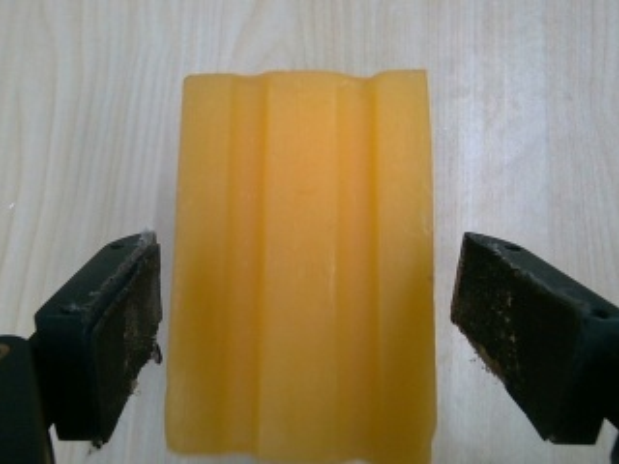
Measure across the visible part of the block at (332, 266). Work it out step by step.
True span ≈ 6.9 cm
Edge pixels: (175, 266), (432, 266)
Span in pixels = 432 - 175 = 257 px
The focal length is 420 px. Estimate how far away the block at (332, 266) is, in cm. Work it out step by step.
Distance = focal length * true span / span in pixels = 420 * 6.9 / 257 = 11.3 cm
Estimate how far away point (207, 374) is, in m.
0.111
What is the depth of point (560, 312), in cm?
6.8
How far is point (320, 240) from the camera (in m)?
0.113
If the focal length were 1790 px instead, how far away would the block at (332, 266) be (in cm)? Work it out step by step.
Distance = focal length * true span / span in pixels = 1790 * 6.9 / 257 = 48.1 cm
